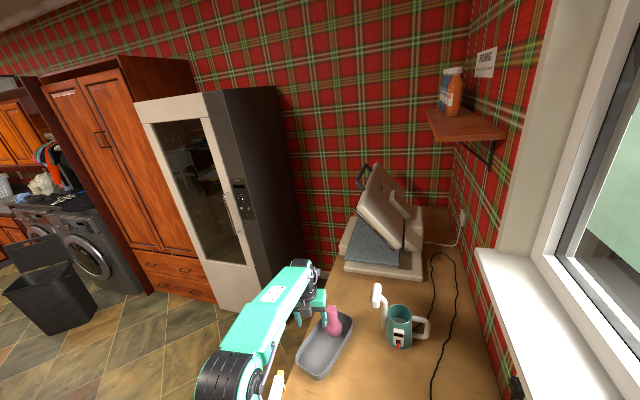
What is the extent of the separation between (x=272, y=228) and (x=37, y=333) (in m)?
2.64

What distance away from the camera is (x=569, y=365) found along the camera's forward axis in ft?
1.57

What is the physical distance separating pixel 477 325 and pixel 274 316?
89.7cm

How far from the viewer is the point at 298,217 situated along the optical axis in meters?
2.20

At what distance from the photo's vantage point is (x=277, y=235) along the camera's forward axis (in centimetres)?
185.0

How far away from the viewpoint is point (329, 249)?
2.30 metres

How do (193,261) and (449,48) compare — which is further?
(193,261)

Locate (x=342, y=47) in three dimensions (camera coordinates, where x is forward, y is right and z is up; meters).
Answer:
(1.518, 0.144, 0.973)

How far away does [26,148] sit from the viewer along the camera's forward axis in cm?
257.2

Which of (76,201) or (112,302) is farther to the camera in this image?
(112,302)

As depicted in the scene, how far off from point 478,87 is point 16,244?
370.6 cm

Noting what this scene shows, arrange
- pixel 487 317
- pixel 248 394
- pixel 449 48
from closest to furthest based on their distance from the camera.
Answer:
pixel 248 394 < pixel 487 317 < pixel 449 48

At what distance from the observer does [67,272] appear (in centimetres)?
221.4

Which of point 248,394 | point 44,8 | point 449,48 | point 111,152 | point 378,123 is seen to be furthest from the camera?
point 44,8

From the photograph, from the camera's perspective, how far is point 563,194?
2.010 feet

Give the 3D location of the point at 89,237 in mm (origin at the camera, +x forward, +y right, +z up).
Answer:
(2270, -2200, -358)

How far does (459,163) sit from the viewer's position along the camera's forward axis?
1400mm

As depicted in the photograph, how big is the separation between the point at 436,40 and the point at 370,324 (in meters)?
1.54

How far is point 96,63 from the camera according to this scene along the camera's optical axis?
1.51m

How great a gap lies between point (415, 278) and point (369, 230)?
36.9 cm

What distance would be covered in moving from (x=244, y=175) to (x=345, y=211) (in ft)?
3.08

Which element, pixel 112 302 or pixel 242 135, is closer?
pixel 242 135

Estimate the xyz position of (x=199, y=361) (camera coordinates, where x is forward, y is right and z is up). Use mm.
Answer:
(1845, -935, -1253)
